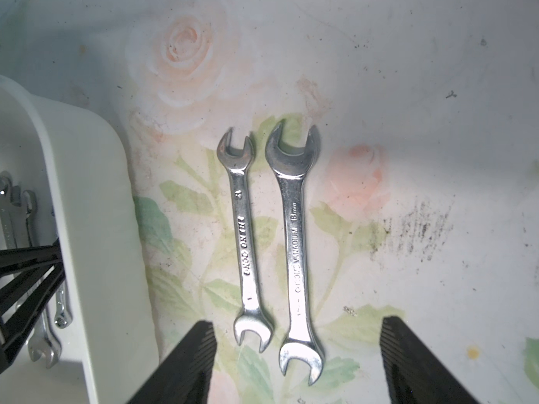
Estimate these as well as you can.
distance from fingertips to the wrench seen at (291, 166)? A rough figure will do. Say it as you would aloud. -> Ten centimetres.
